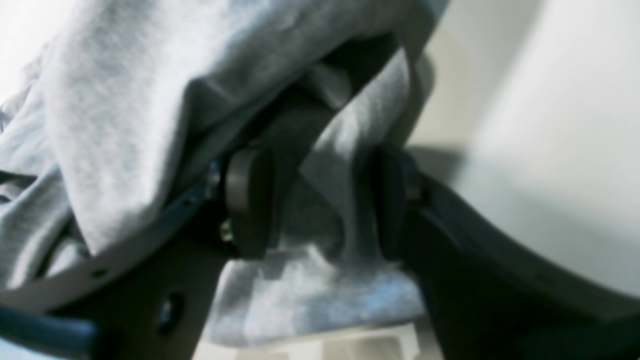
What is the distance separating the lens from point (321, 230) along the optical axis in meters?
0.10

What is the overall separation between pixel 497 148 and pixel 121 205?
0.14m

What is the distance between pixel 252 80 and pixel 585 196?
12.2 centimetres

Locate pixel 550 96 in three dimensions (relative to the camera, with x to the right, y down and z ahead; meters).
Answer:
(0.082, -0.030, 0.096)

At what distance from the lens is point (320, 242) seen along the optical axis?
10.3 centimetres

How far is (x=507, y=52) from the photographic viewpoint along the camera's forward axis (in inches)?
4.00

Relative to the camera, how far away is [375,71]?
0.349 ft

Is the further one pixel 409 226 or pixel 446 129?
pixel 446 129

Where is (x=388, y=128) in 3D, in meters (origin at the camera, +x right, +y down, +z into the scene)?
(0.026, -0.020, 0.105)

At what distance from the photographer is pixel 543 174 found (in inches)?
3.78

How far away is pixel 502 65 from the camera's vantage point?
102 millimetres

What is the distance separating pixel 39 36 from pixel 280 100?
0.26m

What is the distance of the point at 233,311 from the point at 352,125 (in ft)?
0.29

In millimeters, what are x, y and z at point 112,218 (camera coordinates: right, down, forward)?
(-78, 14, 102)

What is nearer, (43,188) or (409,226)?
(409,226)

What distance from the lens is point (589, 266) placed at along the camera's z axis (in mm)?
90

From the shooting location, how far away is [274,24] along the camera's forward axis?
0.09 meters

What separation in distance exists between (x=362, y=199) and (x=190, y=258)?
5.9cm

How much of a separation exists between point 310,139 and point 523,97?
80 millimetres

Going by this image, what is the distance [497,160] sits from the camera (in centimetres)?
10.1

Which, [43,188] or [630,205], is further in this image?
[43,188]
